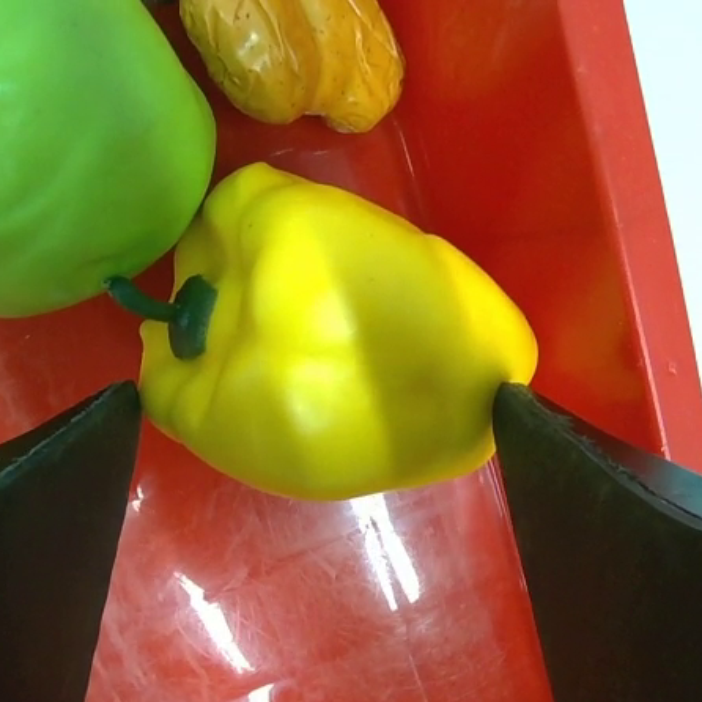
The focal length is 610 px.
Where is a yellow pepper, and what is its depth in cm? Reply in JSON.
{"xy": [331, 350], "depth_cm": 11.9}
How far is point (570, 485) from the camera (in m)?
0.097
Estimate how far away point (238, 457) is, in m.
0.127
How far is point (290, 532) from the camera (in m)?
0.191
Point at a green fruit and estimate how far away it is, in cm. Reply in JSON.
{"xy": [10, 153], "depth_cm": 10.0}
